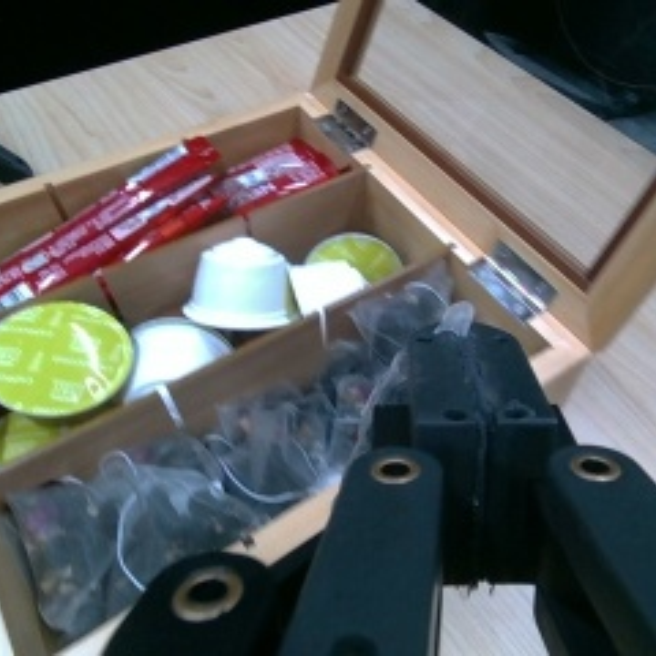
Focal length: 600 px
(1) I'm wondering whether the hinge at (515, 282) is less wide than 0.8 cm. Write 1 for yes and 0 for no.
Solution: 0
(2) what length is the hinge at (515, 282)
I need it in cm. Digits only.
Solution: 3.6
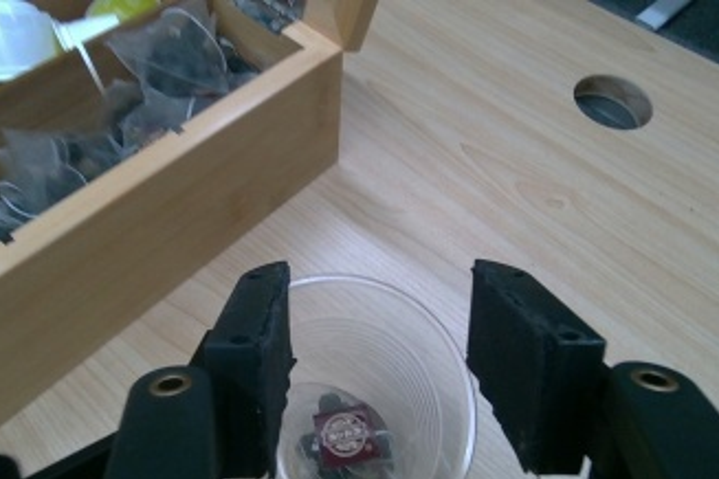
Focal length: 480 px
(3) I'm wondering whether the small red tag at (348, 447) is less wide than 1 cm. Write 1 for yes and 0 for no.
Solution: 0
